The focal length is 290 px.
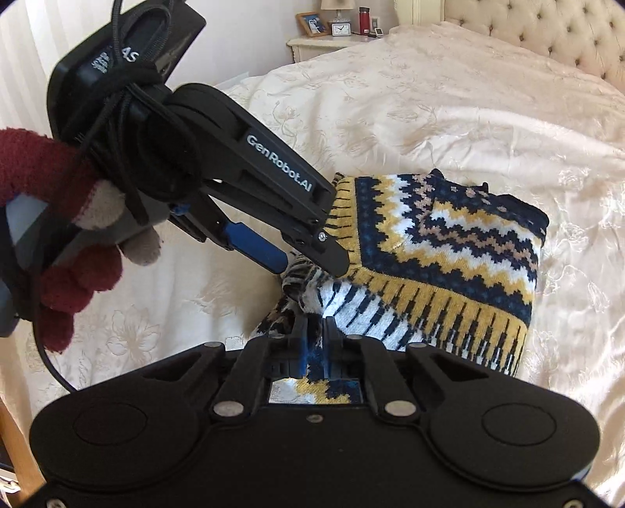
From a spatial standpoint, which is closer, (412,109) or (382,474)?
(382,474)

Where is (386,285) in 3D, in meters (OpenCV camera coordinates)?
(0.053, 0.021, 0.215)

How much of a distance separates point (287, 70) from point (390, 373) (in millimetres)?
762

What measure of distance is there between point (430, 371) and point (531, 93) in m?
1.00

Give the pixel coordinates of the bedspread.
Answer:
(429, 97)

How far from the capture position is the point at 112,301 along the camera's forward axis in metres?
0.27

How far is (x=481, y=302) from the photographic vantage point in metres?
0.19

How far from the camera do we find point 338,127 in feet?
1.46

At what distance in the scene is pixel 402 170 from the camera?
0.33 metres

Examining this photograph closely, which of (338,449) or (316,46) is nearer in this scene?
(338,449)

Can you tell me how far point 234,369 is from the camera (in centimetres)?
7.4

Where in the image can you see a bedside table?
(312,40)

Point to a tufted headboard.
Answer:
[547, 31]

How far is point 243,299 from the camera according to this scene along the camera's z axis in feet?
0.85

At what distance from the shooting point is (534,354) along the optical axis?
0.20 meters

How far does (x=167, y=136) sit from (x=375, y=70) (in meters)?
0.72

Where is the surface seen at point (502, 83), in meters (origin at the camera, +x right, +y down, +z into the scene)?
(0.578, -0.537, 0.643)

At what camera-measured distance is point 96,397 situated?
0.161 feet

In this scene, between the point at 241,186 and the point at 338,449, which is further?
the point at 241,186

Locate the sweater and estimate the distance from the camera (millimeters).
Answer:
(449,242), 229 millimeters

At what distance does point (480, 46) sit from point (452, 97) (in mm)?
650
